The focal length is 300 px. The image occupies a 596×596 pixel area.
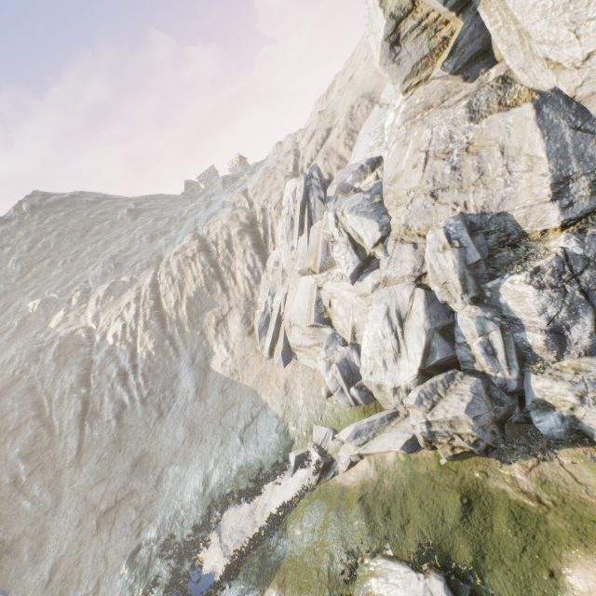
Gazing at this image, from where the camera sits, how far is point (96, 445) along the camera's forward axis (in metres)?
28.8

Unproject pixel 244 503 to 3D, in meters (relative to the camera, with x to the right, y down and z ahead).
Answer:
(-3.37, 12.91, 18.73)

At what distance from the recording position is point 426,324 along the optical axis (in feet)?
48.1

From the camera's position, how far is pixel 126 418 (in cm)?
2977

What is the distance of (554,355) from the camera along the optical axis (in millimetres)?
11672

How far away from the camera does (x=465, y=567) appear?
9.35m

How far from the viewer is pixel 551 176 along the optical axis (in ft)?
38.2

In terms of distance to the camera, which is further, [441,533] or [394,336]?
[394,336]

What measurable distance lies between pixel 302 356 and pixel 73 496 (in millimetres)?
23234

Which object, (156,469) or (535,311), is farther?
(156,469)

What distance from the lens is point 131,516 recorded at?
2231 cm

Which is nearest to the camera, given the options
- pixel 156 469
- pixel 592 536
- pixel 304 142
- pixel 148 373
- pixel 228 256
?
pixel 592 536

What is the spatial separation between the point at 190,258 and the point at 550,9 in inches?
1618

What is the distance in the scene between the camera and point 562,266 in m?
11.5

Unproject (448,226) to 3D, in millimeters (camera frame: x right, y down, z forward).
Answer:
(7022, -3326, 13914)

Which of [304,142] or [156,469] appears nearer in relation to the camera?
[156,469]

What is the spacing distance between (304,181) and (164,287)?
2668 cm

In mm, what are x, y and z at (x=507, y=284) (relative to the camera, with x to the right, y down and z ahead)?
(8989, -581, 12812)

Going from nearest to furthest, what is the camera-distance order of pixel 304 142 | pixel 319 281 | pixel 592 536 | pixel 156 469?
pixel 592 536, pixel 319 281, pixel 156 469, pixel 304 142

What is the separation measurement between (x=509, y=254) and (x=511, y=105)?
6623 mm

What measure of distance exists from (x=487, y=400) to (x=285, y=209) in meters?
22.6

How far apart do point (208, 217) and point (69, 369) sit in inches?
1200

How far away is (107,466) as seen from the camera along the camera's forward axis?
88.2 ft
